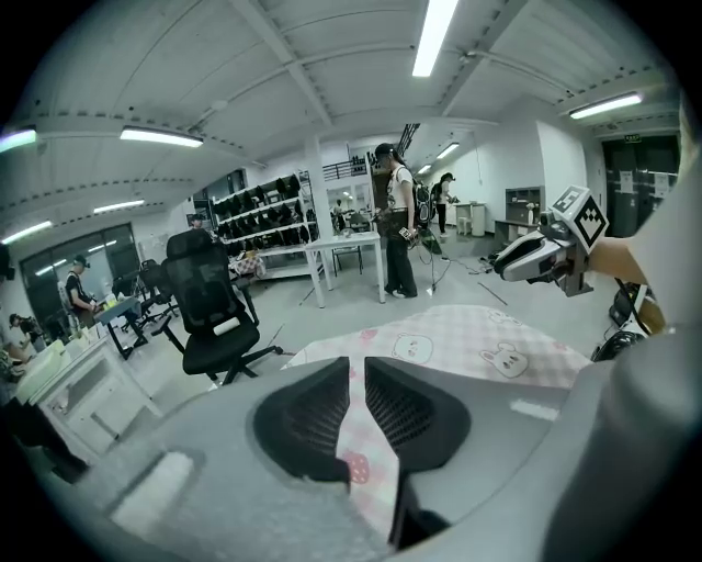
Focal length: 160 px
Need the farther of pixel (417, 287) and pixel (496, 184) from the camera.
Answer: pixel (496, 184)
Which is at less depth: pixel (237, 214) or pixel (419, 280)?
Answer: pixel (419, 280)
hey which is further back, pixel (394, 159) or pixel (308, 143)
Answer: pixel (308, 143)
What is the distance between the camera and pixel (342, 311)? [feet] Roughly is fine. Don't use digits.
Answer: six feet
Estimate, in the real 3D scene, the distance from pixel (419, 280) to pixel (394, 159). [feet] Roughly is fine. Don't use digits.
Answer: five feet
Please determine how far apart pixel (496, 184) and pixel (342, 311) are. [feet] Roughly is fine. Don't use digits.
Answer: thirteen feet
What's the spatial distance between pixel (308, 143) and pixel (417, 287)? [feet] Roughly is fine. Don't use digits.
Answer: nine feet
